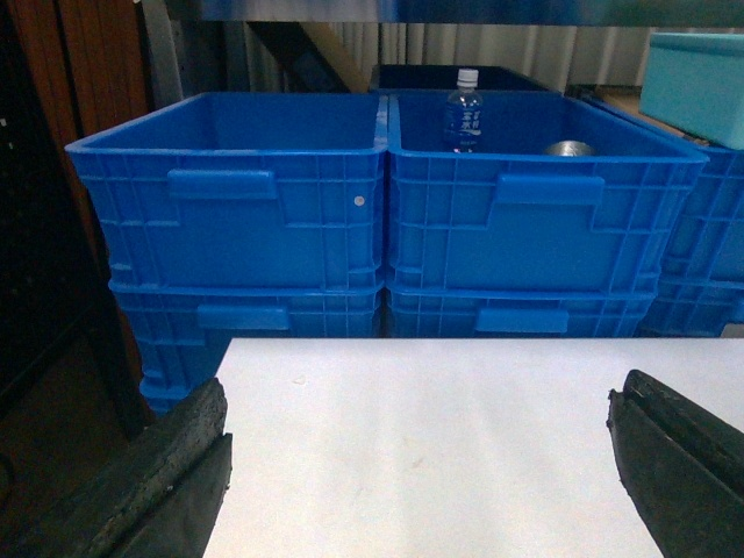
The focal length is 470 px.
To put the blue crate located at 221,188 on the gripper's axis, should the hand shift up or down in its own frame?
down
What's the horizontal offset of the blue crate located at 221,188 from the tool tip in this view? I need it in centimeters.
left by 15.9
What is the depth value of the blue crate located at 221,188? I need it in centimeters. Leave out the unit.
44.7
